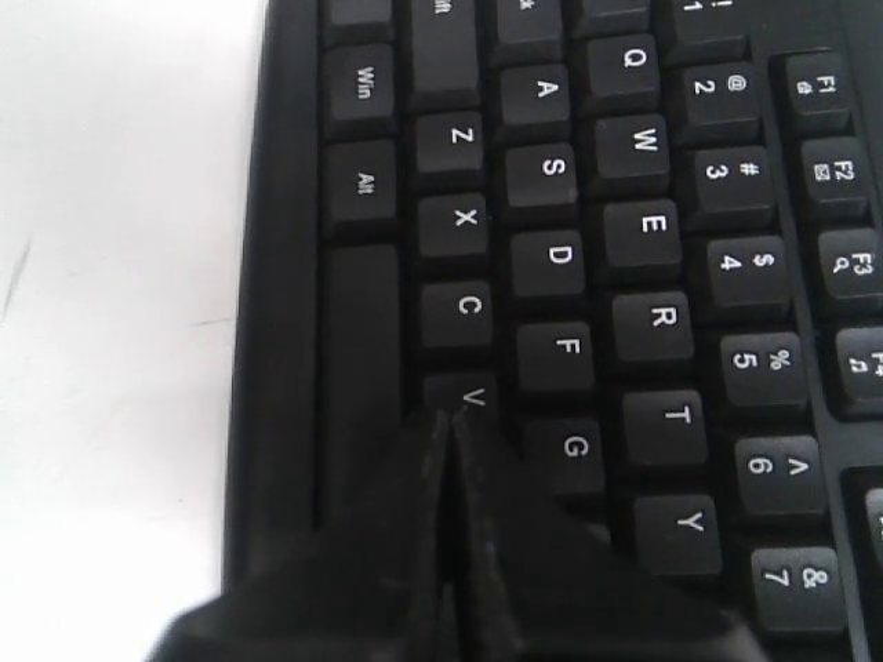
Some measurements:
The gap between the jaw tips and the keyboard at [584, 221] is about 2.4 inches.
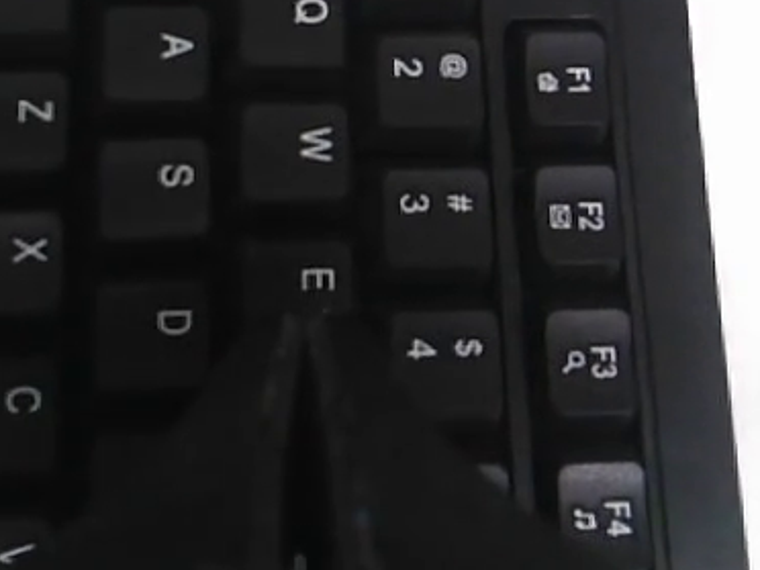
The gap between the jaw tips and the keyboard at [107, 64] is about 2.2 inches.
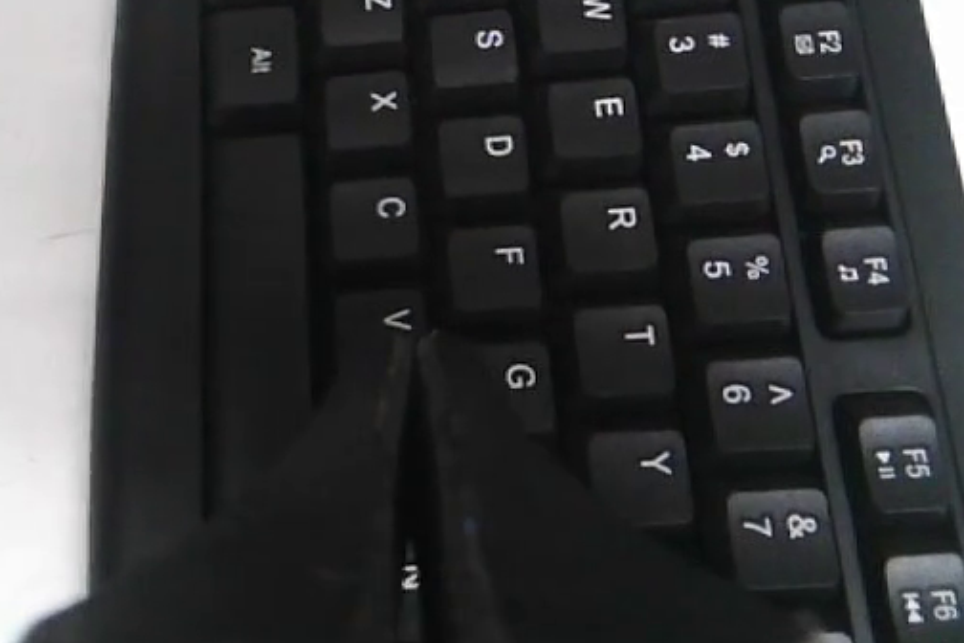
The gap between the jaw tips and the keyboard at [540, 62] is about 2.8 inches.
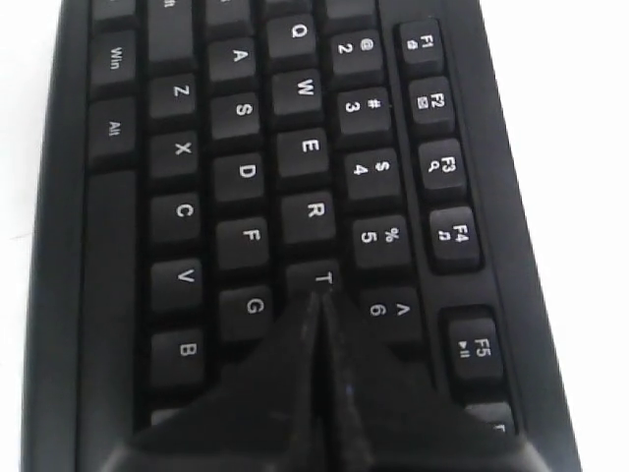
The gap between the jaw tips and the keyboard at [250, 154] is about 2.3 inches.
